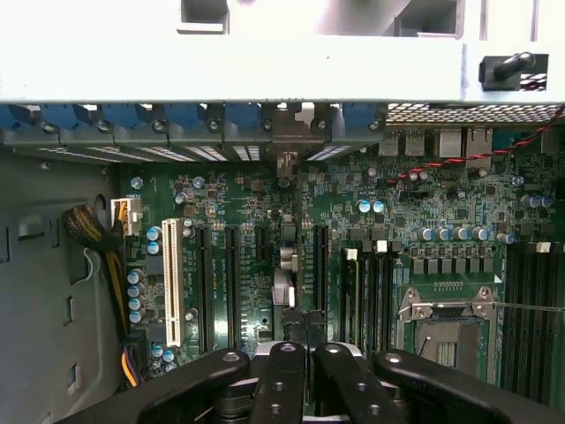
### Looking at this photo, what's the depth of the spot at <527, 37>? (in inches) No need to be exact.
10in.

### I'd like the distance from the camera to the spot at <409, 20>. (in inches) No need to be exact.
9in.

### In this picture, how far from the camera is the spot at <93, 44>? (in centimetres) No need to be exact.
9cm.

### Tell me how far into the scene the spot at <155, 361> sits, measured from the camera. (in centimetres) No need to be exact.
24cm.

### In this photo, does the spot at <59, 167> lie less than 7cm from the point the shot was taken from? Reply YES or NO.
NO.

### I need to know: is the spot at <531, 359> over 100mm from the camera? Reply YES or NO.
YES.

